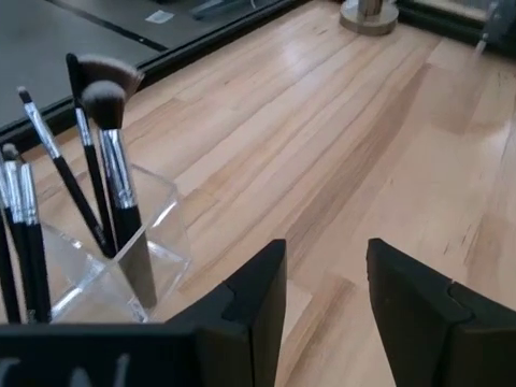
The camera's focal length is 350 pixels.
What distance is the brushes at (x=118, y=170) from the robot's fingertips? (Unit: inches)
approx 6.0 inches

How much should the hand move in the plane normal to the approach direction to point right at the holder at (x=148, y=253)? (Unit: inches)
left: 4.0 inches; down: 2.0 inches

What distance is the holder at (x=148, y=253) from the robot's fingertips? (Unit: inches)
approx 5.8 inches

